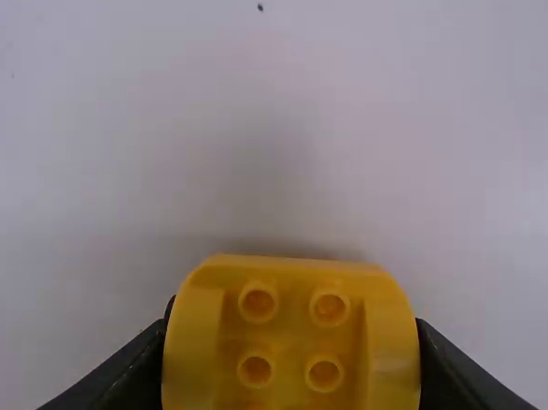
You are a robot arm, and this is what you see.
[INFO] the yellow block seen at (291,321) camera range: 8.0 cm
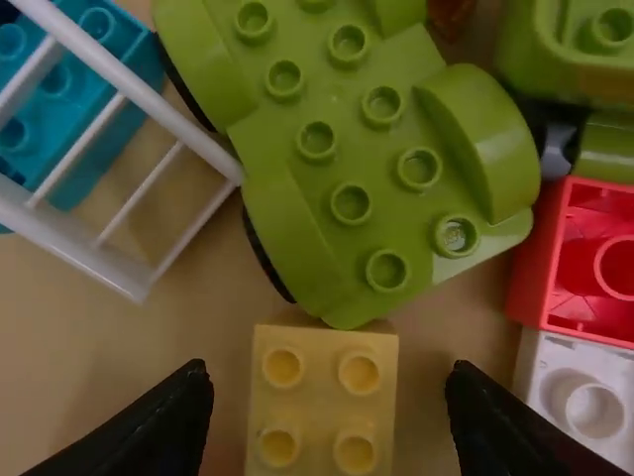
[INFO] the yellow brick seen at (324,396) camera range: 8.7 cm
